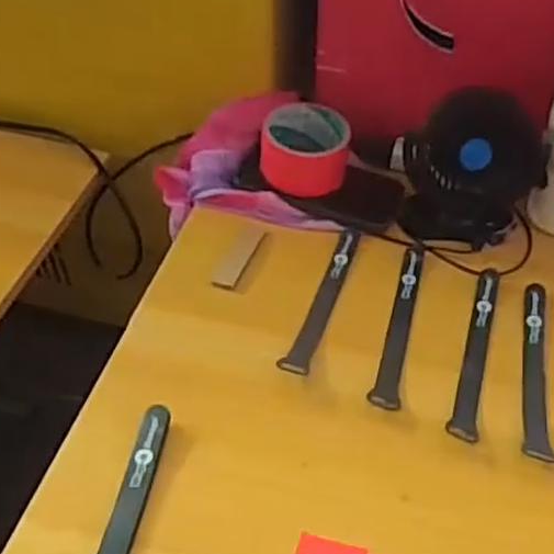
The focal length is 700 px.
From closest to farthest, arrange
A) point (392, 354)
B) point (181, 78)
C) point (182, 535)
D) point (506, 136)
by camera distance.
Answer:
point (182, 535)
point (392, 354)
point (506, 136)
point (181, 78)

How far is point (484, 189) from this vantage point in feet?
2.29

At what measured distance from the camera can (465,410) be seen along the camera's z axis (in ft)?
1.81

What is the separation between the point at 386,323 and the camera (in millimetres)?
625

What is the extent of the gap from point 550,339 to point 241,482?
0.990 ft

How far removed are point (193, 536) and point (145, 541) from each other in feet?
0.11

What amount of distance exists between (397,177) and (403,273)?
0.11 meters

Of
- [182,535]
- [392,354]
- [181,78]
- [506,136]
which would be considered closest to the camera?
[182,535]

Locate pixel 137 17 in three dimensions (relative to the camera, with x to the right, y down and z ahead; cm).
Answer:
(-17.3, -32.5, 96.0)

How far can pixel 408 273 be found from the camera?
0.67 meters

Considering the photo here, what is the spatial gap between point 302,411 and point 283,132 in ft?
1.09

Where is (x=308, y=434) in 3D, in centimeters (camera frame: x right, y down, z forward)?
(2.6, 12.4, 53.6)

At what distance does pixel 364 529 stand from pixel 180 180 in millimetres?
446

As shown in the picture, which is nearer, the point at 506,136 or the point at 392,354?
the point at 392,354

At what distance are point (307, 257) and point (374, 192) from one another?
4.14 inches

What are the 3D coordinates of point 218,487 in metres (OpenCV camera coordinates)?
(-0.042, 0.156, 0.508)

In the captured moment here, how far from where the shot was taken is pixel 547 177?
678mm

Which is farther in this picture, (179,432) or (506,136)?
(506,136)

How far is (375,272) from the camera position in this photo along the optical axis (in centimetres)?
66.5

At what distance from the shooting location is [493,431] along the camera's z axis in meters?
0.54

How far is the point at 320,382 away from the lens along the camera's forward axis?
570mm

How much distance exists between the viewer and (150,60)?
39.15 inches
